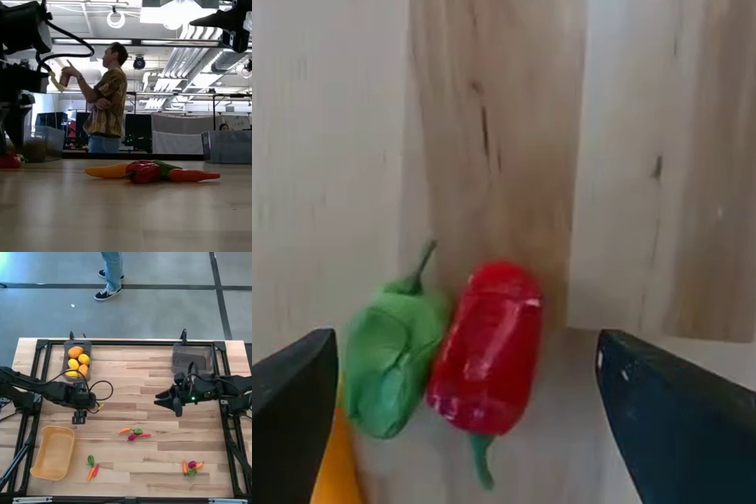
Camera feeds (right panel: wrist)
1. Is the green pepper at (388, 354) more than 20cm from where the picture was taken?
no
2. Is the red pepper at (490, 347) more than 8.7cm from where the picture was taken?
yes
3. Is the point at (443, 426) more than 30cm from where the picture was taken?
no
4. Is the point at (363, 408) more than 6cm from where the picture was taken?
yes
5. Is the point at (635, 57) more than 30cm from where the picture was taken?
no
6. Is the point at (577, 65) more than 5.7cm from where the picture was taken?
yes
